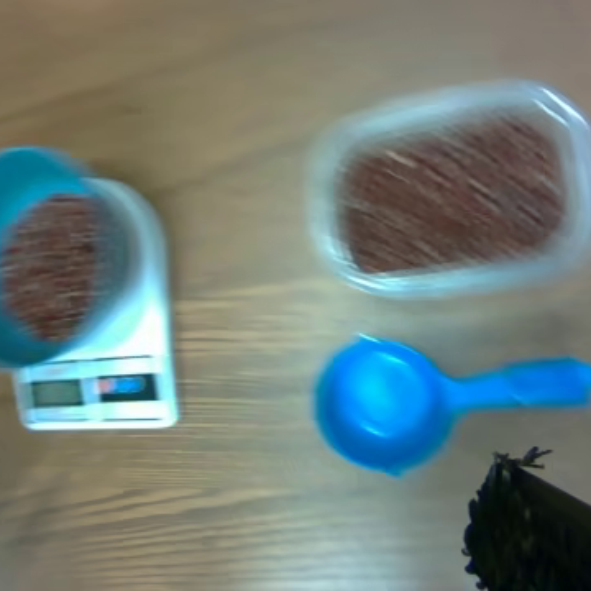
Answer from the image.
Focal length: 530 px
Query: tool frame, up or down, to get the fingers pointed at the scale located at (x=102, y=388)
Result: down
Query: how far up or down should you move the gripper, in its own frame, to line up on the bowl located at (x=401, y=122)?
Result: up: 29 mm
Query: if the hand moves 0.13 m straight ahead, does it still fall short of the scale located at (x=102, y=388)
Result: yes
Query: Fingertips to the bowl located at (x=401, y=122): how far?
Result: 310 mm
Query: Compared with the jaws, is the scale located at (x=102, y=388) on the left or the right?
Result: left
